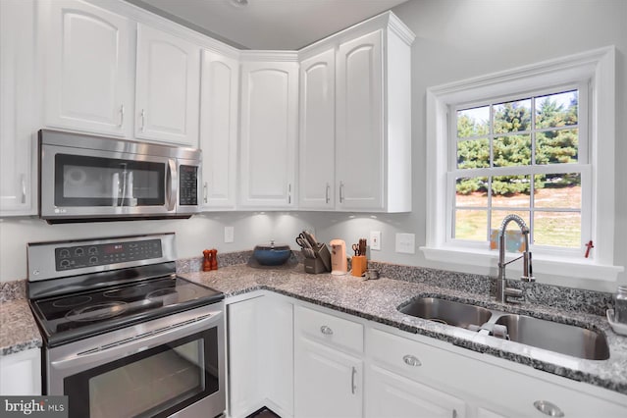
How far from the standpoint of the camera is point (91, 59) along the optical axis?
5.23 feet

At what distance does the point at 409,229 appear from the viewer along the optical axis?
2060 mm

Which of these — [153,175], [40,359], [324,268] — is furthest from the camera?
[324,268]

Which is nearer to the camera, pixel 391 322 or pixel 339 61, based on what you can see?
pixel 391 322

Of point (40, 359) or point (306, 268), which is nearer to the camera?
point (40, 359)

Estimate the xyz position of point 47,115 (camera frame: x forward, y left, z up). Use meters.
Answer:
(1.47, 1.23, 0.44)

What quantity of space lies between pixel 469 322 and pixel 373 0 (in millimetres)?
2030

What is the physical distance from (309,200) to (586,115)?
1.60 m

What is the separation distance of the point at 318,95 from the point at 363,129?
0.47m

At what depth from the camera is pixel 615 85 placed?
4.60ft

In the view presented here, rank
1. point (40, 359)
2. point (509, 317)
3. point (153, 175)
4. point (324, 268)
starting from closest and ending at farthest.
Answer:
point (40, 359), point (509, 317), point (153, 175), point (324, 268)

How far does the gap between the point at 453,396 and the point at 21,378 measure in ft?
5.29

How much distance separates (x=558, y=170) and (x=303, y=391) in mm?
1815

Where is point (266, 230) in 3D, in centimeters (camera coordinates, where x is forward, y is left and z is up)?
(273, 41, -18)

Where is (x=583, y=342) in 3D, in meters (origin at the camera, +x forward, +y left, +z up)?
(1.34, -1.15, -0.57)

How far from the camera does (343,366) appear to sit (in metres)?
1.58

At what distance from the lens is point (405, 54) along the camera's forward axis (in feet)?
6.53

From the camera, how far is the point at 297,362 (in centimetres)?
179

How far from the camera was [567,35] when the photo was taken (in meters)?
1.52

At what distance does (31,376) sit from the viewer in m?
1.16

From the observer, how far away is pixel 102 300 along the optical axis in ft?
5.29

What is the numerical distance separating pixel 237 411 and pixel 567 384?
1.62 m

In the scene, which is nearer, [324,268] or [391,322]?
[391,322]
